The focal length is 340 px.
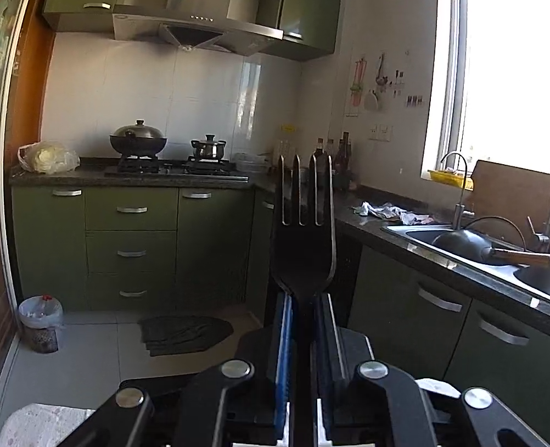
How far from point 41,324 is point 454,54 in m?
2.312

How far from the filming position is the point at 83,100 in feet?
5.656

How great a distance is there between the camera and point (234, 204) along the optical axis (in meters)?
1.727

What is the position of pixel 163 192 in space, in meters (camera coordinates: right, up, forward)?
(-0.539, 0.148, 1.565)

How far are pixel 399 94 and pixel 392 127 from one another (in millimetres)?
177

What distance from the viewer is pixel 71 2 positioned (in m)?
1.230

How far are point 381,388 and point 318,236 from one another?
0.231 ft

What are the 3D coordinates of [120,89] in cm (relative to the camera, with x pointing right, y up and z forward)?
(-96.1, 81.4, 180.7)

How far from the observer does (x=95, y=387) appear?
1156 millimetres

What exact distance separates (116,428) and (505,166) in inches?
53.77

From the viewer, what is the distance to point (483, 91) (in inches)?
47.58

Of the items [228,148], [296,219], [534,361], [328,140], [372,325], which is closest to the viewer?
[296,219]

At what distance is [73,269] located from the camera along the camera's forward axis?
146.8 centimetres

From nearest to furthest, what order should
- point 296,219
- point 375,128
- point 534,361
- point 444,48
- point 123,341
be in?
point 296,219
point 534,361
point 444,48
point 123,341
point 375,128

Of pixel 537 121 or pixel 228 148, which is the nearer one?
pixel 537 121

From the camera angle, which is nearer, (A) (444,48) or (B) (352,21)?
(A) (444,48)

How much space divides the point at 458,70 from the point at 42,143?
81.12 inches

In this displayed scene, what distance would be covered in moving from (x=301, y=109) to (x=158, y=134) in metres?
1.026

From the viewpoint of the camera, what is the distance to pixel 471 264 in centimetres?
70.7

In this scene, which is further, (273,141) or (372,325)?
(273,141)

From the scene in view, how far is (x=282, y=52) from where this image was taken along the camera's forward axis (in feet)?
6.639

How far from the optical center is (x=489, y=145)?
3.974 ft

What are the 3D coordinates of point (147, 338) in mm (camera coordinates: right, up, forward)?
(-657, -584, 1577)
